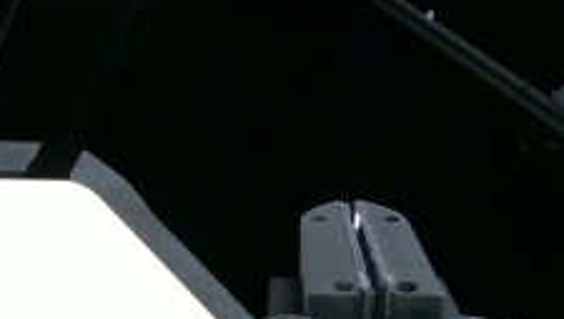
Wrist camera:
What distance separates the surface at (184, 119) from the camera? In m, please. Return JSON.
=> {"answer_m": 1.57}
What's the camera's distance to the surface at (271, 8)? In m, please. Return JSON.
=> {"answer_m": 1.44}
Judge whether the surface at (186, 267) lies more than 4 meters away from the camera. Return JSON.
=> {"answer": false}
Okay, the surface at (522, 114) versus the surface at (204, 187): which one's closer to the camera? Return JSON.
=> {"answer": "surface at (522, 114)"}
